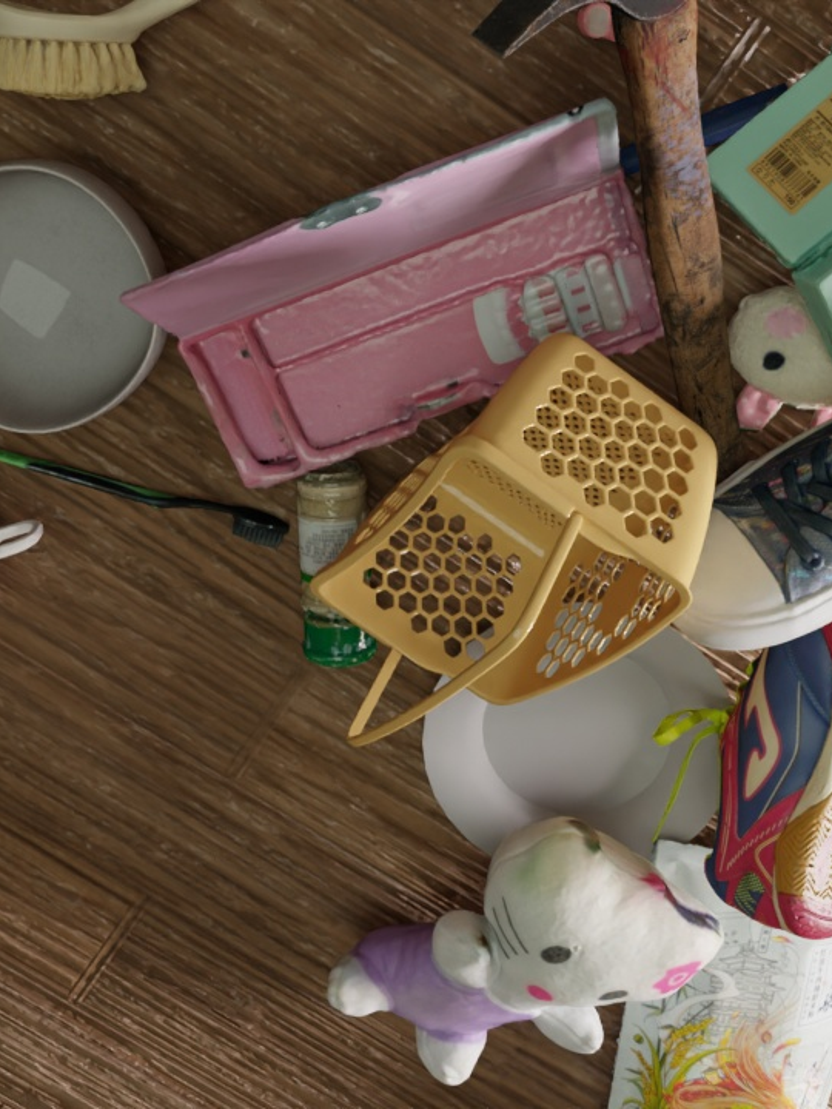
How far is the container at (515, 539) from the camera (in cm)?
66.2
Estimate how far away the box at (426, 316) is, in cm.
67.8
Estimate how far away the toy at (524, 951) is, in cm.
79.4
